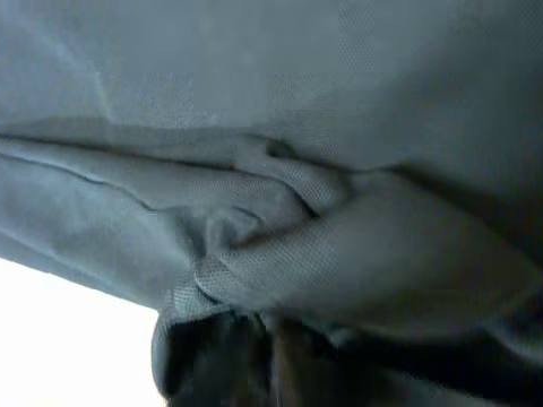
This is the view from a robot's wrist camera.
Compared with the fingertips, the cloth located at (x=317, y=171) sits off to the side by 1.6 cm to the right.
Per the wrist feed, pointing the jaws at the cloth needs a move up.
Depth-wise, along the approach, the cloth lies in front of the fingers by 3.2 cm.
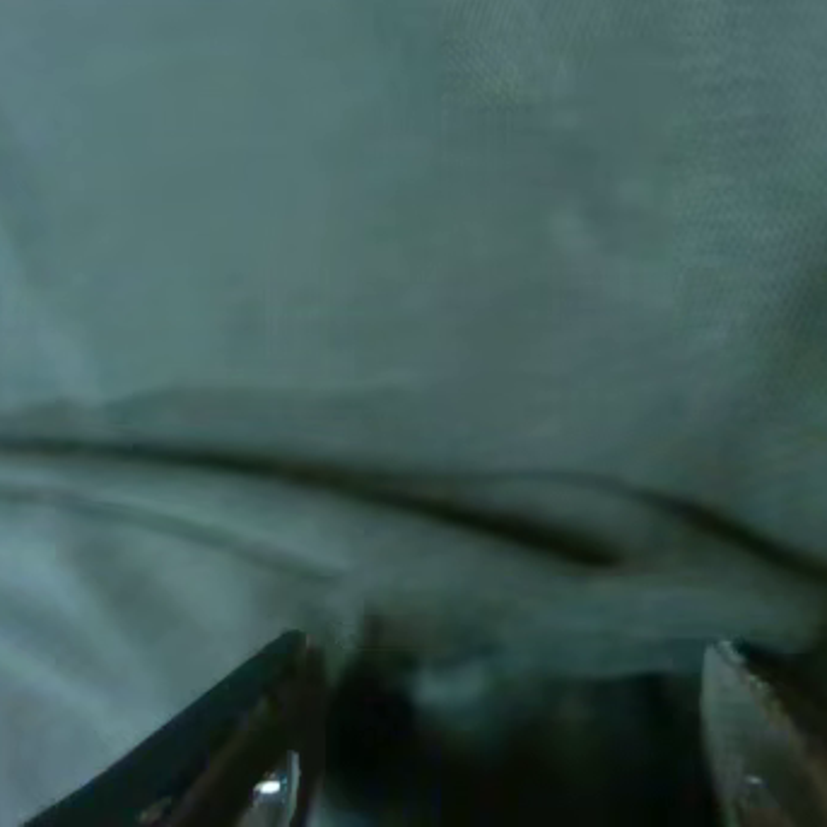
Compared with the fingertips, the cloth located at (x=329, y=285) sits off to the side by 2.6 cm to the left.
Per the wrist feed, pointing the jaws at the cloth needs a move up.
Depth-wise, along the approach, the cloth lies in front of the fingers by 3.6 cm.
